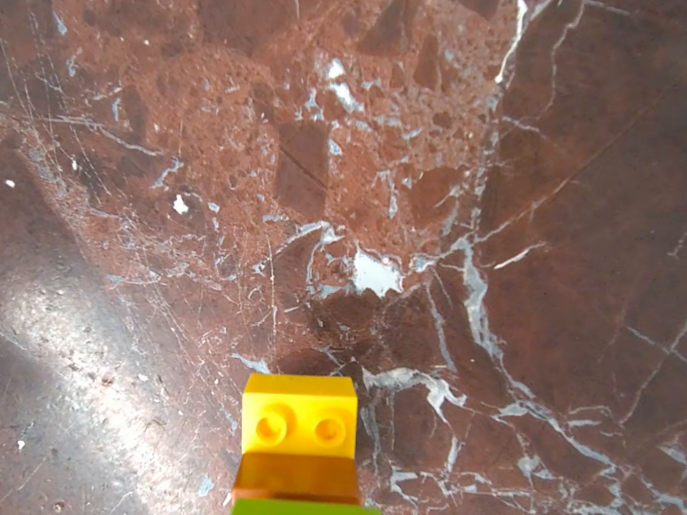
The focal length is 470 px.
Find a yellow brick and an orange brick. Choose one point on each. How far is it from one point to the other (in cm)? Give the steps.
Yellow brick: at (300, 413), depth ≈ 13.1 cm
Orange brick: at (272, 474), depth ≈ 12.3 cm
Difference across the image ≈ 1.5 cm
Depth difference = 13.1 - 12.3 = 0.8 cm
Total distance = sqrt(difference across the image^2 + depth difference^2) = sqrt(1.5^2 + 0.8^2) = 1.7 cm
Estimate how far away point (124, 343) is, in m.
0.188
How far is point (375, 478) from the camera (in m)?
0.195
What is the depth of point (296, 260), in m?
0.182
